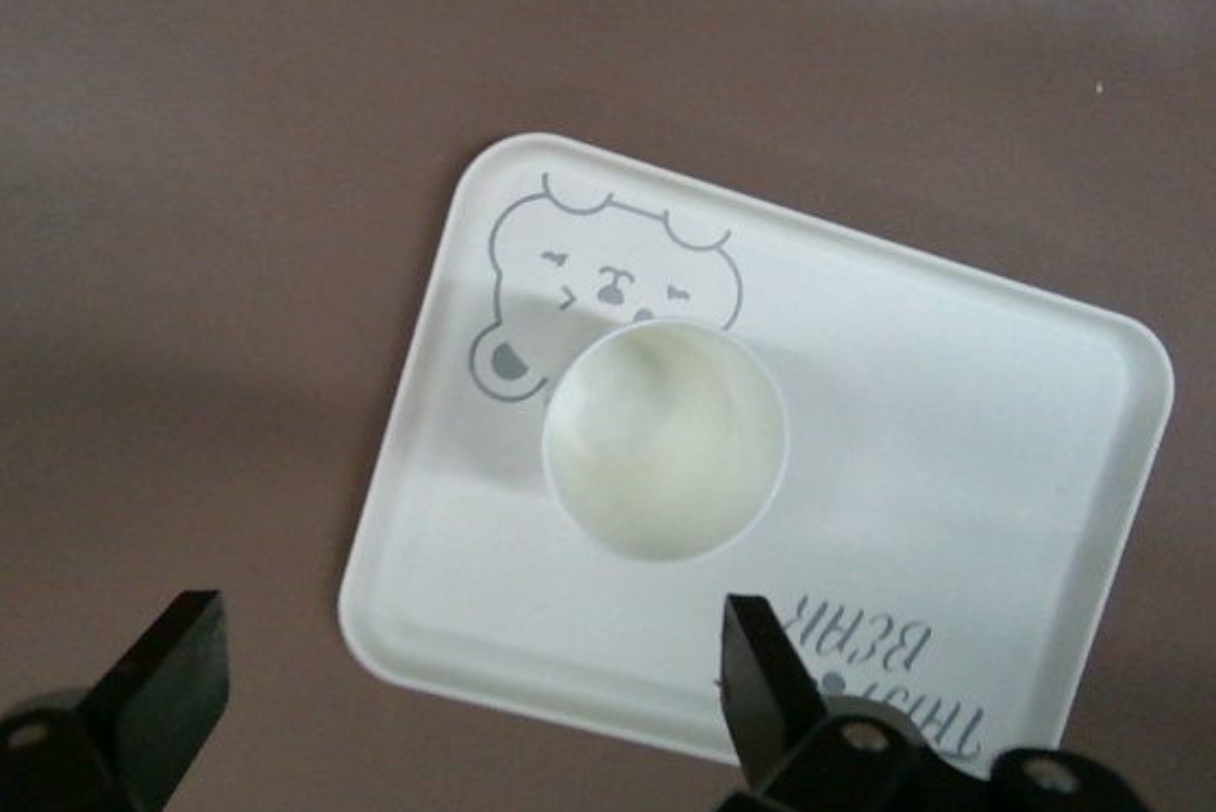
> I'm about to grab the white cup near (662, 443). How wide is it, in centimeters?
Roughly 10.0 centimeters.
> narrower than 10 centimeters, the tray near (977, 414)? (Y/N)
N.
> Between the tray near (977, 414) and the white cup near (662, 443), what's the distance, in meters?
Roughly 0.134 meters.
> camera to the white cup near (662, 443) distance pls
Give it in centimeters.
Roughly 33.9 centimeters.
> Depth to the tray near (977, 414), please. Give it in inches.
Roughly 13.7 inches.
